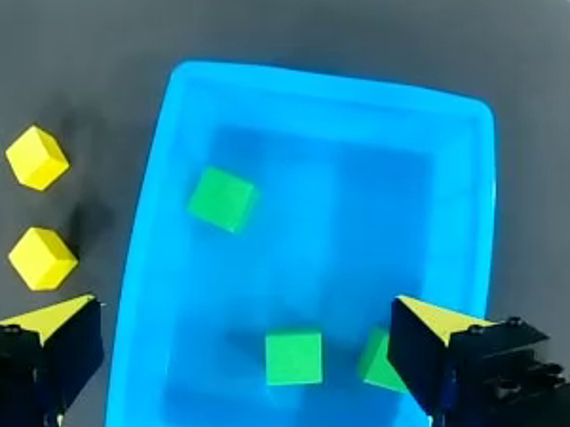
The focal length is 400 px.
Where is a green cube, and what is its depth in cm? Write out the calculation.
Pixel: (223, 196)
Endpoints: (195, 187), (249, 212)
Apparent size = √((249 − 195)² + (212 − 187)²) = 60 px
True size ≈ 3.3 cm
Depth = focal length × true size ÷ apparent size = 400 × 3.3 ÷ 60 = 22.0 cm
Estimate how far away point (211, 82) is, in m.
0.20
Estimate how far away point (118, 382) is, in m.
0.17
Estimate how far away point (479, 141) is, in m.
0.18
